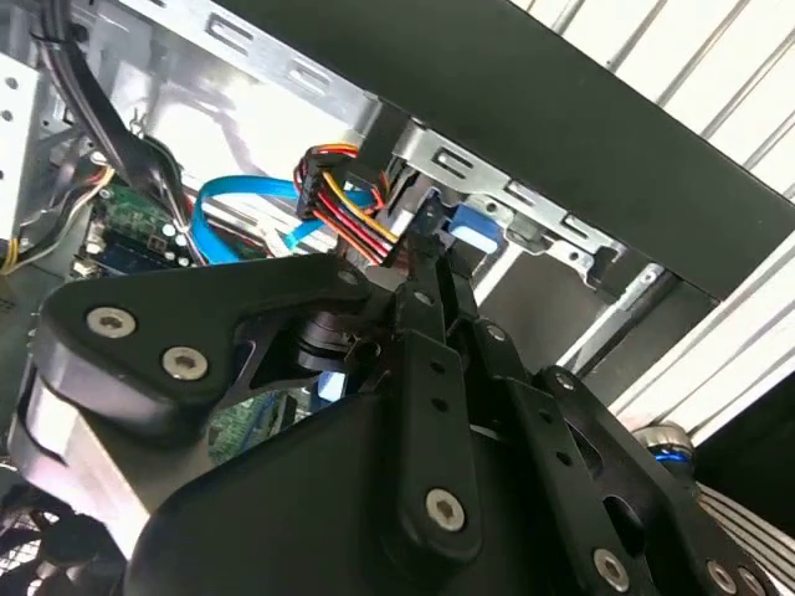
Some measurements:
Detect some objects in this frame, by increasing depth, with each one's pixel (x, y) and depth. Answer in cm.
- black cable bundle: [147, 165]; 21.1 cm
- green circuit board: [129, 214]; 31.7 cm
- green circuit board: [234, 430]; 42.0 cm

